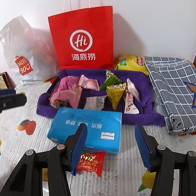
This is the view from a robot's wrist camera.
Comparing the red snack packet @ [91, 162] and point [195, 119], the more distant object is point [195, 119].
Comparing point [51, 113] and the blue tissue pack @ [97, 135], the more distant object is point [51, 113].
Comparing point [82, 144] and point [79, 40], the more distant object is point [79, 40].
